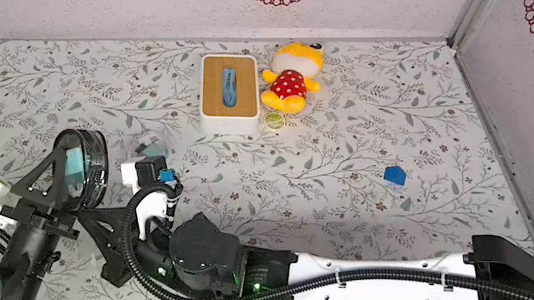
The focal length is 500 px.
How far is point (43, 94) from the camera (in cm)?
113.9
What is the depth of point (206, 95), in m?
1.06
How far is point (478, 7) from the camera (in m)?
1.18
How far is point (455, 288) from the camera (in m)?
0.45
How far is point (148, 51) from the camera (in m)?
1.22
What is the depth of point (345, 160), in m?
1.03
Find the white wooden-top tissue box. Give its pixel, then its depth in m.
(230, 82), 1.111 m
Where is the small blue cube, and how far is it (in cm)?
(394, 173), 100.7 cm
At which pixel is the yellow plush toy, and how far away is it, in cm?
(291, 78), 108.4 cm
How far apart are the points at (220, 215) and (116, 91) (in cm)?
37.4
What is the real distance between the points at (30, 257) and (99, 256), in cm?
30.0
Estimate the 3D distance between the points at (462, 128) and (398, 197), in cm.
24.3
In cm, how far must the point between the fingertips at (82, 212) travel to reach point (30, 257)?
8.1
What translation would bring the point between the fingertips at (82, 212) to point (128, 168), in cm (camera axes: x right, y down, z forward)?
6.8, -6.6, -6.1
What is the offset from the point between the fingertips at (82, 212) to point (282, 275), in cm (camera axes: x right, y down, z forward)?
24.0, 4.1, -11.1
